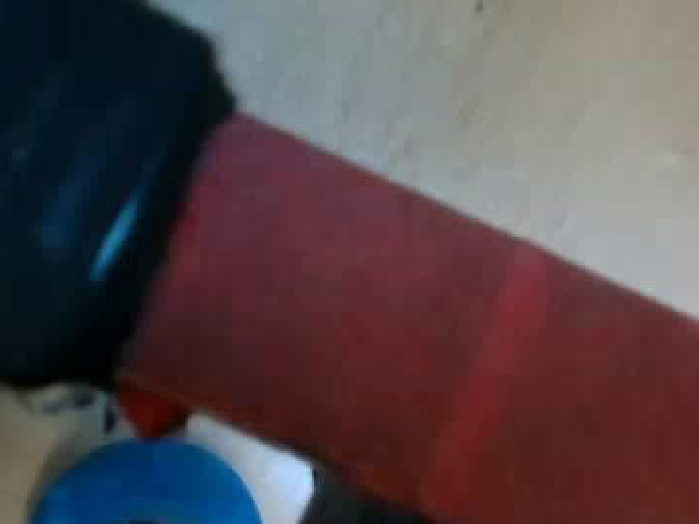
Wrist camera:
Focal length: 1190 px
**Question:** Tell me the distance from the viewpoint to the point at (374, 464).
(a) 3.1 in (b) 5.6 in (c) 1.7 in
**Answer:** (a) 3.1 in

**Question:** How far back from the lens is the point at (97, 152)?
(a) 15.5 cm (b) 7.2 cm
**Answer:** (b) 7.2 cm

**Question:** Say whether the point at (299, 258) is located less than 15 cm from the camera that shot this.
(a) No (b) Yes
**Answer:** (b) Yes

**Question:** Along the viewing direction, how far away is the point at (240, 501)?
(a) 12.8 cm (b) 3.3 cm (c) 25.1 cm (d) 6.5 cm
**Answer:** (c) 25.1 cm

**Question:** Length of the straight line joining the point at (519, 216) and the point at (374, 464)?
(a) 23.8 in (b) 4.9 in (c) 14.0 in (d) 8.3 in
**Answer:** (d) 8.3 in

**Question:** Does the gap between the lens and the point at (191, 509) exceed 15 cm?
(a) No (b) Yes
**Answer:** (b) Yes

